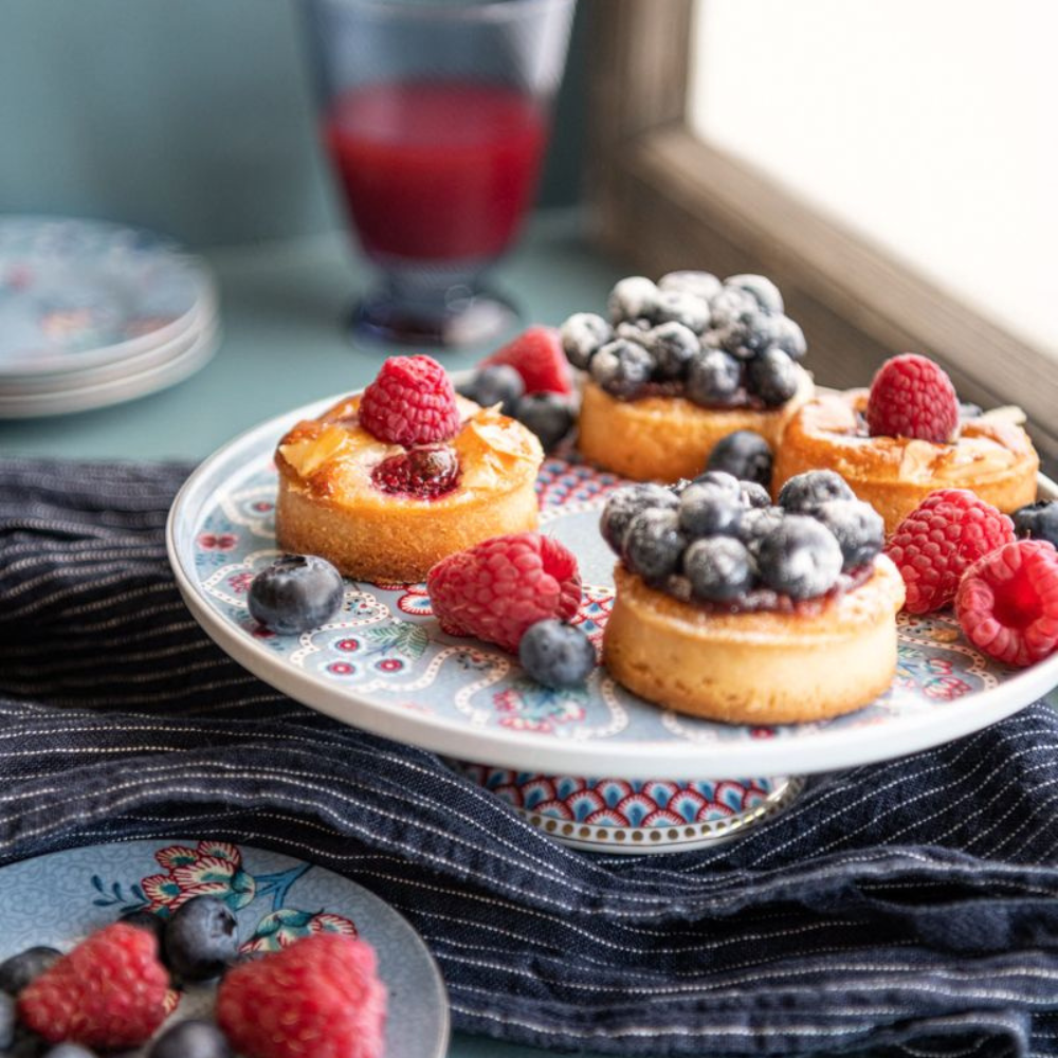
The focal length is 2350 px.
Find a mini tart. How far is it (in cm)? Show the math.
Pixel: (755, 653)
Opposite edges: (603, 653), (895, 651)
Apparent span = √((895 - 603)² + (653 - 651)²) = 292 px
Physical span ≈ 6.1 cm
Distance from the camera = focal length × physical span / apparent span = 2350 × 6.1 / 292 = 49.1 cm
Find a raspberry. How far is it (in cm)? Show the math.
Pixel: (505, 587)
Opposite edges: (431, 602), (579, 572)
Apparent span = √((579 - 431)² + (602 - 572)²) = 151 px
Physical span ≈ 3.3 cm
Distance from the camera = focal length × physical span / apparent span = 2350 × 3.3 / 151 = 51.4 cm
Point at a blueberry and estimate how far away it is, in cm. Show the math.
Pixel: (295, 594)
Opposite edges: (250, 606), (342, 581)
Apparent span = √((342 - 250)² + (606 - 581)²) = 95 px
Physical span ≈ 2.1 cm
Distance from the camera = focal length × physical span / apparent span = 2350 × 2.1 / 95 = 51.9 cm
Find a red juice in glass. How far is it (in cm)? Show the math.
Pixel: (437, 165)
Opposite edges: (333, 159), (539, 171)
Apparent span = √((539 - 333)² + (171 - 159)²) = 206 px
Physical span ≈ 6.8 cm
Distance from the camera = focal length × physical span / apparent span = 2350 × 6.8 / 206 = 77.6 cm
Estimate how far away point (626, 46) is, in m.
0.86
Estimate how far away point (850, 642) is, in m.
0.49
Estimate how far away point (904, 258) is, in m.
0.72
